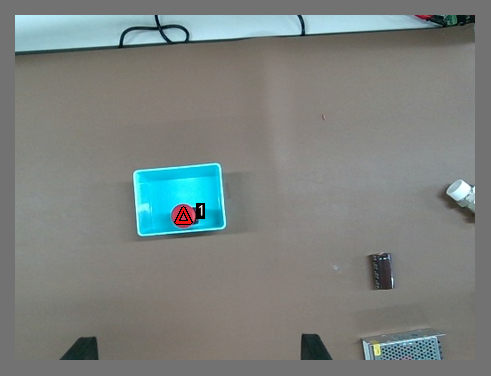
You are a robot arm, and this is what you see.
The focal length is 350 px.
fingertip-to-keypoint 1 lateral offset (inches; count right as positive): -2.1
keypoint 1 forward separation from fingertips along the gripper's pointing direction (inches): 15.1
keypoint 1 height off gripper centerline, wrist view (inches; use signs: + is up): 1.0
